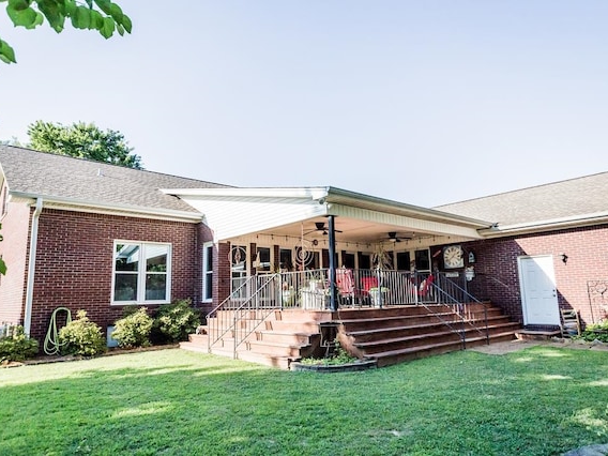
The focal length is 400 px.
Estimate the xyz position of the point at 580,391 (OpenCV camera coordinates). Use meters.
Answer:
(3.60, 2.12, 5.16)

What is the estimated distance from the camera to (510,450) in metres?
3.39

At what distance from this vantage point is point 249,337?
9.10 metres

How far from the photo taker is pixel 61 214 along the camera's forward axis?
32.8 feet

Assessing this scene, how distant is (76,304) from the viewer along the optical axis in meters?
9.90

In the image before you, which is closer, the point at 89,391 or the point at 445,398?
the point at 445,398

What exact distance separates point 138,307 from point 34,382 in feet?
14.1

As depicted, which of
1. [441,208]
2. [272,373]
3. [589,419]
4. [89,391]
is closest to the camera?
[589,419]

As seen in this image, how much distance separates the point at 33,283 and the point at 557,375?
35.1ft

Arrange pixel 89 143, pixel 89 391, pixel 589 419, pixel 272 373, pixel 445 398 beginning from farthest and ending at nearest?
pixel 89 143 → pixel 272 373 → pixel 89 391 → pixel 445 398 → pixel 589 419

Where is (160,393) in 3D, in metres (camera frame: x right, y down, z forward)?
(-1.99, 2.29, 5.60)

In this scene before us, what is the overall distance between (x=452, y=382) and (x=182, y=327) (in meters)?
7.51

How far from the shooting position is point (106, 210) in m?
10.6

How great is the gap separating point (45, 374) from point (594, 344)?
11.8 m

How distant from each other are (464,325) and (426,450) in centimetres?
741

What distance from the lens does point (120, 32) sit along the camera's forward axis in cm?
190

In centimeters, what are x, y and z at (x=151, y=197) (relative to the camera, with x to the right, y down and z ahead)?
(-462, -93, 1226)

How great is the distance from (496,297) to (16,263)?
44.0 feet

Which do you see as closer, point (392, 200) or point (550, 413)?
point (550, 413)

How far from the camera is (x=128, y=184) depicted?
1272 cm

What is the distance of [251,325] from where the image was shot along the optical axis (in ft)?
31.1

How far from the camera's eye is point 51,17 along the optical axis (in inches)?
66.8

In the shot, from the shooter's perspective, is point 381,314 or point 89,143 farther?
point 89,143
